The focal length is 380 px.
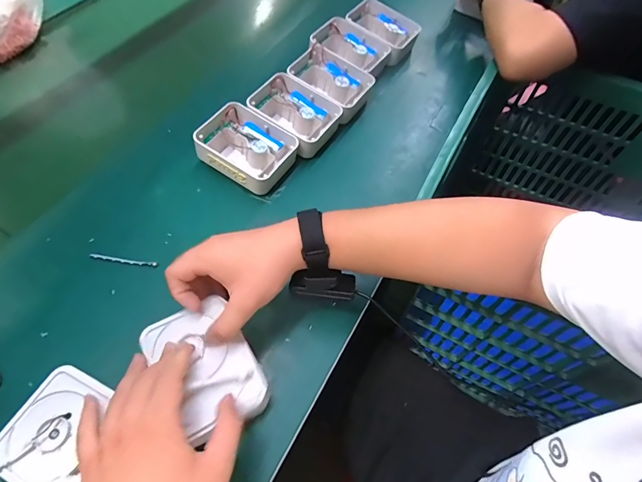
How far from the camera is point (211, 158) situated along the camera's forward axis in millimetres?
531

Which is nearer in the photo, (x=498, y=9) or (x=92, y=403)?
(x=92, y=403)

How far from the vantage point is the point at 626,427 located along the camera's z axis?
275 mm

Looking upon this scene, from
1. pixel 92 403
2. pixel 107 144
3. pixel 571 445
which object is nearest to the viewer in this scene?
pixel 571 445

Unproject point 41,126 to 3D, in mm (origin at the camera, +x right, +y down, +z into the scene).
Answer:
(-557, -228, 743)

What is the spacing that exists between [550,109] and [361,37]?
0.38m

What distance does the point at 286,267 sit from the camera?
0.38m

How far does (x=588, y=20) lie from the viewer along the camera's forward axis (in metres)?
0.56

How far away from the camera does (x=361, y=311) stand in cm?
46.7

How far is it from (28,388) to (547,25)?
0.80 m

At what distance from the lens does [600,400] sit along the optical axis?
1.717 ft

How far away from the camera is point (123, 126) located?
0.90 m

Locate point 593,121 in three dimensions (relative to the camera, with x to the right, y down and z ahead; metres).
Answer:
(0.474, -0.208, 0.667)

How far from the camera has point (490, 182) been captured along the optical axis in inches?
34.46

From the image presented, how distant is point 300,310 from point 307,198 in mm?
179

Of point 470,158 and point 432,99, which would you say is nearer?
point 432,99

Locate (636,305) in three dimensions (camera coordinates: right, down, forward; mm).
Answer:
(226, 46, 274)

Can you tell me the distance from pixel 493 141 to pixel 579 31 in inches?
9.09

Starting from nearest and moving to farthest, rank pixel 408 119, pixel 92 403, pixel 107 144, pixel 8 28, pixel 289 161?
1. pixel 92 403
2. pixel 289 161
3. pixel 408 119
4. pixel 8 28
5. pixel 107 144

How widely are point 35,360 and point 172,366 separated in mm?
195

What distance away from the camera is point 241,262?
0.38m

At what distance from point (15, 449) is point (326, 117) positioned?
556mm

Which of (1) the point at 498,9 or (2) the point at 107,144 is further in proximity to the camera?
(2) the point at 107,144
